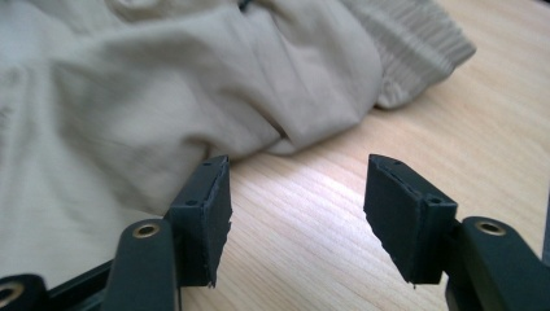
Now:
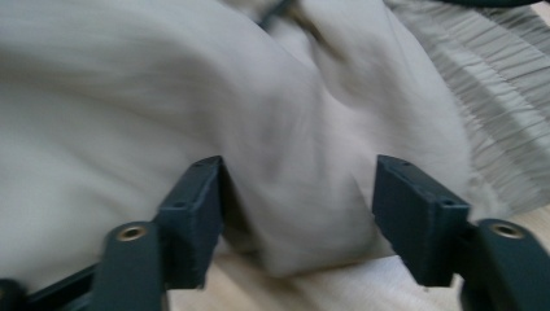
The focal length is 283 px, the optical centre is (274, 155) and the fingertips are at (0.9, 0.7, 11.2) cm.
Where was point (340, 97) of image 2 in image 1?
[295, 44]
